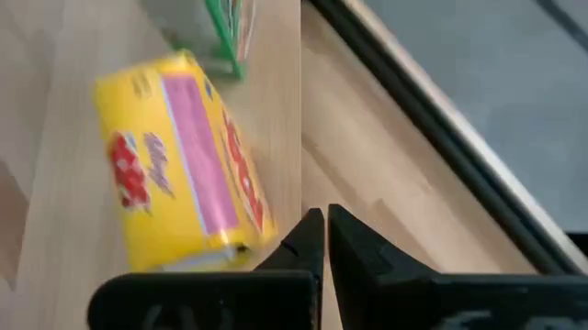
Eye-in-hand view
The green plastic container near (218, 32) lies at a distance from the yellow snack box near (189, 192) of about 12 cm.
